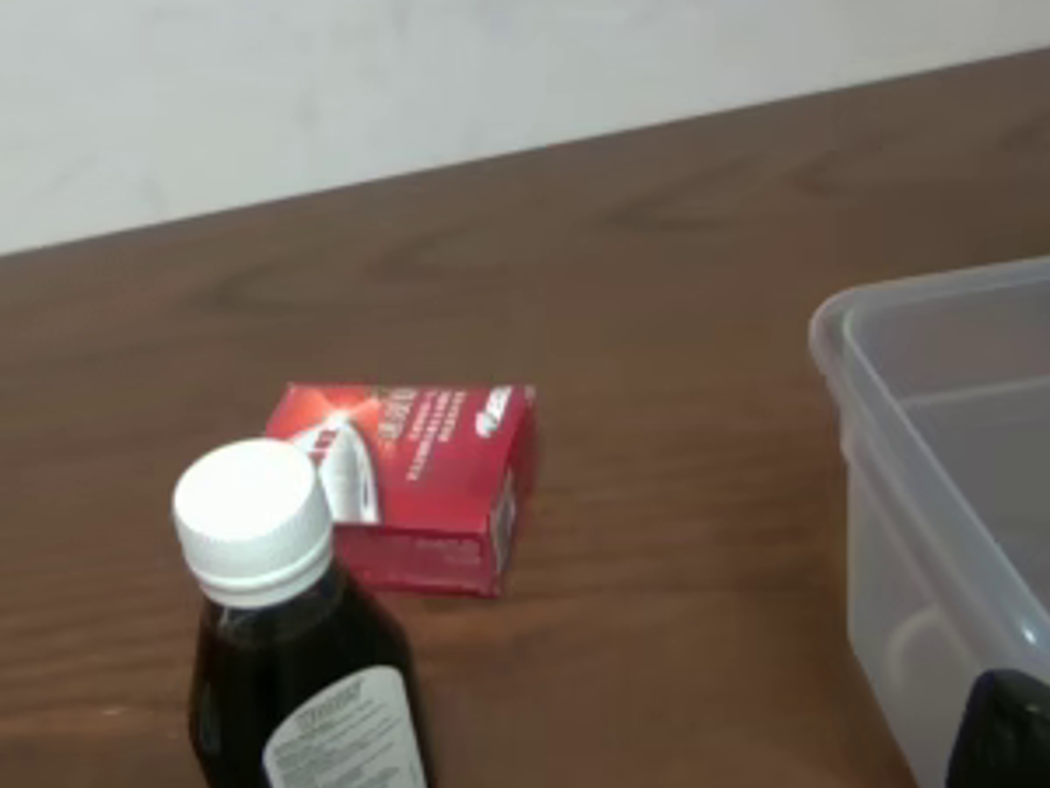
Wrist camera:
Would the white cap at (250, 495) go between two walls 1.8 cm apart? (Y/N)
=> N
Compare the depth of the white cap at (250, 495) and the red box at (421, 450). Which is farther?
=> The red box is deeper.
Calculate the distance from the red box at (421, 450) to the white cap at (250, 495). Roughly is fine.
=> Roughly 13 cm in a straight line.
